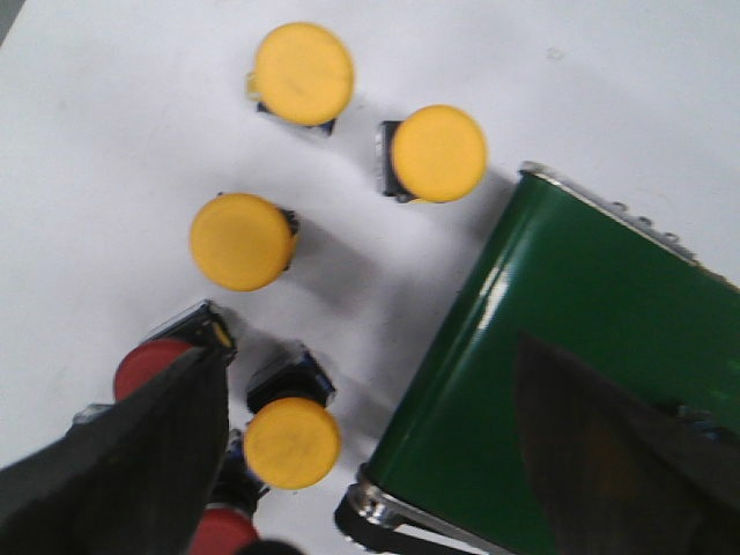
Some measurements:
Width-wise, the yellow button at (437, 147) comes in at 3.8 centimetres.
